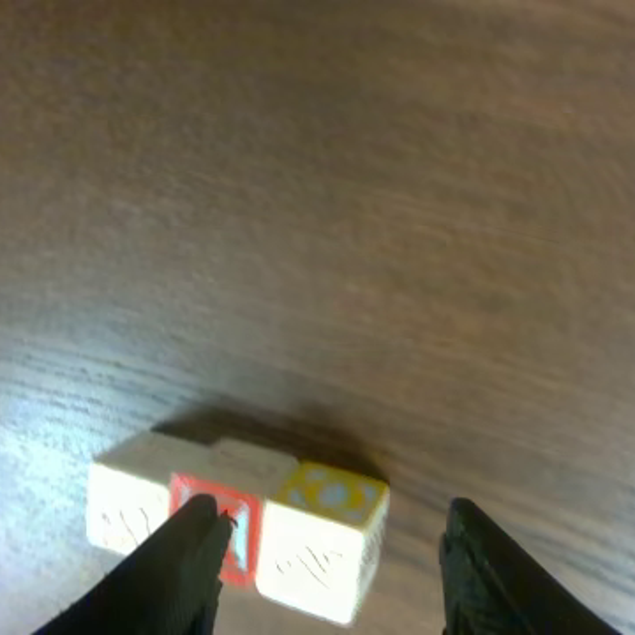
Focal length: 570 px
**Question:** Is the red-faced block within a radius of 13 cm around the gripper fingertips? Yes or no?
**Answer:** yes

